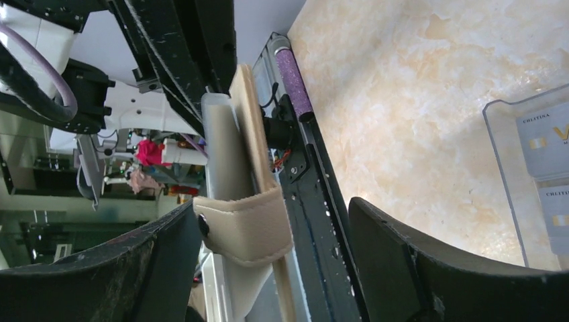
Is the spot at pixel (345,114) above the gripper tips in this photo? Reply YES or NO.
YES
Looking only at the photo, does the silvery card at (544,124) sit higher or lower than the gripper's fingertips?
higher
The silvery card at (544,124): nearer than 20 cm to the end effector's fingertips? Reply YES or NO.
NO
